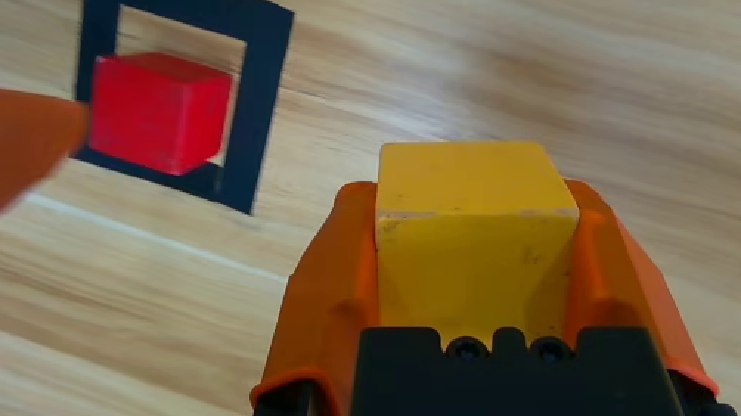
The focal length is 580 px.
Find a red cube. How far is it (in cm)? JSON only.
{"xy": [157, 111], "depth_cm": 23.5}
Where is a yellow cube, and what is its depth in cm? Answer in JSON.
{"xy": [473, 224], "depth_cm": 12.2}
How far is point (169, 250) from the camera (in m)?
0.299
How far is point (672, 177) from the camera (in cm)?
25.6
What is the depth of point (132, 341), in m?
0.318
